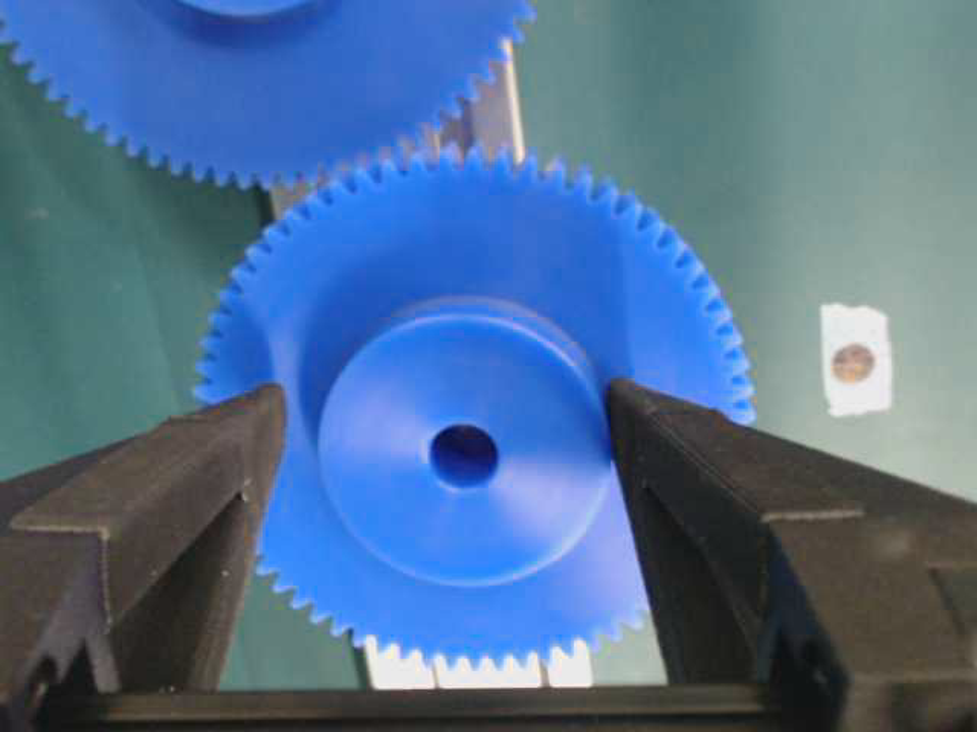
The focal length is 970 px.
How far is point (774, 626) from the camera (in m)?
0.096
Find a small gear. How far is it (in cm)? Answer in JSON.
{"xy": [269, 92], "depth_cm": 20.6}
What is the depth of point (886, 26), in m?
0.245
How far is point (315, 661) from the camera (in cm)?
31.3
